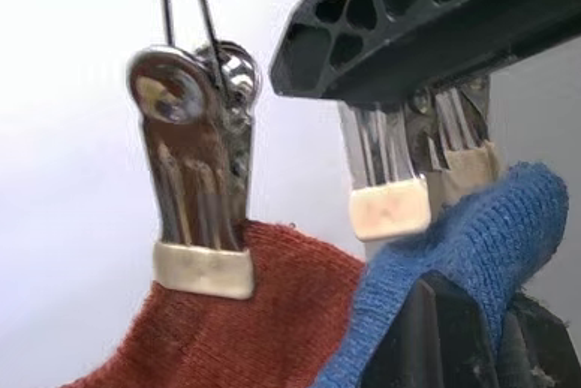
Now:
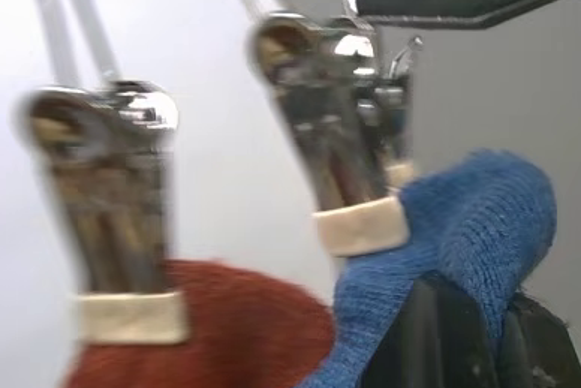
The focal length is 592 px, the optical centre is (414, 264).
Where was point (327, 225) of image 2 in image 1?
moved
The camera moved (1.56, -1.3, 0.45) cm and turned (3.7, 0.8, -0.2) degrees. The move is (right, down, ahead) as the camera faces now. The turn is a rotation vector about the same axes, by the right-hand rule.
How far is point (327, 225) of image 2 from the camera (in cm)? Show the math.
In image 1: it moved, so can't triangulate
Depth by eye ≈ 11.9 cm
